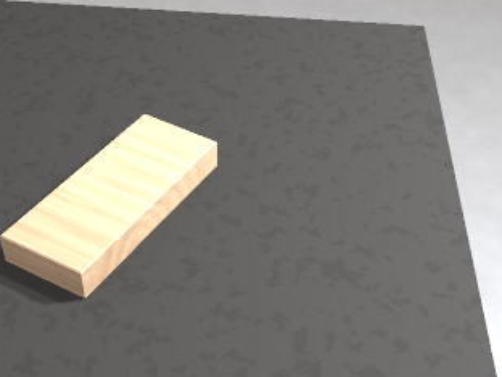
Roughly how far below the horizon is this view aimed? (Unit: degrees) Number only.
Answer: 40
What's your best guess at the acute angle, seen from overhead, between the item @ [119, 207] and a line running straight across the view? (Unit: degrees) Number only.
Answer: 60
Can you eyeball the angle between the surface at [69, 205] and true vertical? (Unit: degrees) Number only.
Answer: 90
